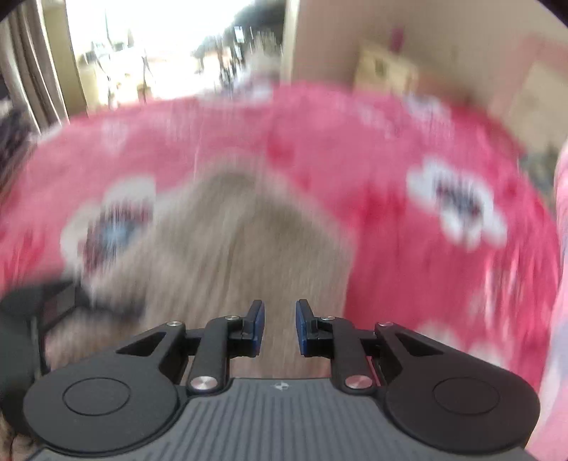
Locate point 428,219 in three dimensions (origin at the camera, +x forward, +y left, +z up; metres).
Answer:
(0.401, -0.251, 0.043)

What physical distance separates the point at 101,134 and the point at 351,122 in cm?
61.0

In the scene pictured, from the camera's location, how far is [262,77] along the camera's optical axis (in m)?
1.57

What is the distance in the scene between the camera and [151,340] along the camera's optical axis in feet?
0.24

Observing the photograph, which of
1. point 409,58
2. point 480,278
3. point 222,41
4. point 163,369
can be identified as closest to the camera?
point 163,369

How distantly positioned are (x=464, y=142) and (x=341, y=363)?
834 millimetres

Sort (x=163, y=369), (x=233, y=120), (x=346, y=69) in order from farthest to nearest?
(x=346, y=69)
(x=233, y=120)
(x=163, y=369)

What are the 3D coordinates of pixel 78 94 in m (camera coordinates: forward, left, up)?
(1.264, 1.463, 1.082)

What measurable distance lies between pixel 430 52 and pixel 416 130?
3.456ft

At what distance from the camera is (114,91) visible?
1703 millimetres

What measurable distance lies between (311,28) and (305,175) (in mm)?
1337

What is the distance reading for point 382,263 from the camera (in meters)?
0.34

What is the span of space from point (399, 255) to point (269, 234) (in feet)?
0.66

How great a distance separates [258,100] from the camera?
60.5 cm

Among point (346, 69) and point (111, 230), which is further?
point (346, 69)

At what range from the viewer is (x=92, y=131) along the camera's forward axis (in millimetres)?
507

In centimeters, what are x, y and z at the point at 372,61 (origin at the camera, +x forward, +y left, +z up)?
(111.2, -48.9, 98.1)

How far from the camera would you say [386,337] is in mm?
77

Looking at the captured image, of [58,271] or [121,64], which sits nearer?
[58,271]

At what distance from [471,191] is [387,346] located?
0.57 metres

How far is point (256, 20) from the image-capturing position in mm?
1388

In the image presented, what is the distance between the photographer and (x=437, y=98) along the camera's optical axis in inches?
36.35

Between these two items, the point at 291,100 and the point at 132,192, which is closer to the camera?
the point at 132,192
